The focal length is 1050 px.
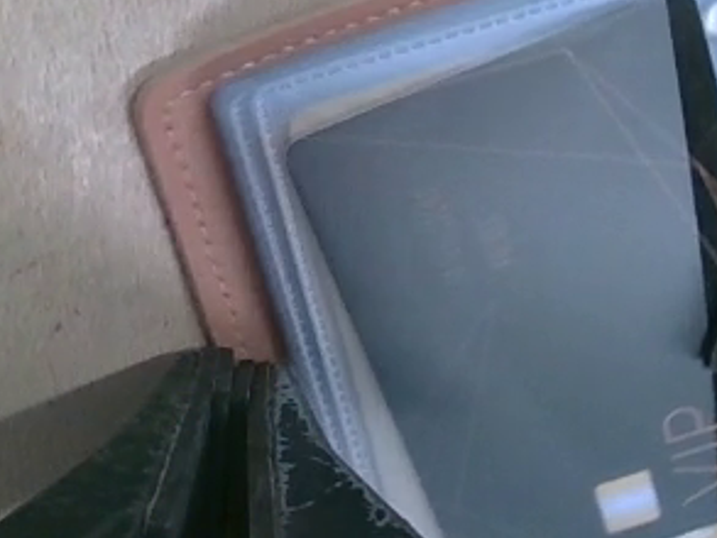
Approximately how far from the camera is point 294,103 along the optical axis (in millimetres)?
130

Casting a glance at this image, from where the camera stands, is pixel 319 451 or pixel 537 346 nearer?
pixel 319 451

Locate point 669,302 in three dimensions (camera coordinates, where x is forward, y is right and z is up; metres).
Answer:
(0.149, 0.043, -0.004)

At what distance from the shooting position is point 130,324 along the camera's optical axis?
0.141m

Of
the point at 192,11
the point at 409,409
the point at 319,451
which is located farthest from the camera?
the point at 409,409

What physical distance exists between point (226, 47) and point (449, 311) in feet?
0.152

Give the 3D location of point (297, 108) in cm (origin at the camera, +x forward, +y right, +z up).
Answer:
(13.1, -0.8, 2.0)

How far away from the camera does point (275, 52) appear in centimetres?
13.4

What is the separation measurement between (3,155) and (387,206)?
0.160ft

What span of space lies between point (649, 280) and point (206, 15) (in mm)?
70

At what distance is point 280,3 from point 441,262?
1.59 inches

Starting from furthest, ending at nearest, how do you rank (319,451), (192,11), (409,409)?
(409,409) > (192,11) > (319,451)

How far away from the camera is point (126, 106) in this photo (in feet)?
0.424

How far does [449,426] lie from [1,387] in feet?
0.202

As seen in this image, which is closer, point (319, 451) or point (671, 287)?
point (319, 451)

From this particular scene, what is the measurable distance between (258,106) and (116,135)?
0.018 meters

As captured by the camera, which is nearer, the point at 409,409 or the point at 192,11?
the point at 192,11

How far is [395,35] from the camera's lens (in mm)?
133

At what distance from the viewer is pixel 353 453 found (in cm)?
15.0

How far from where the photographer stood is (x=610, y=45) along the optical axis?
0.137 metres

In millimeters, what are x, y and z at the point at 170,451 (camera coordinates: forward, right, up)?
(104, -19, -18)

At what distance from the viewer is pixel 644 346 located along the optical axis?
151mm

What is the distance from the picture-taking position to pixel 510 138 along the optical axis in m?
0.138
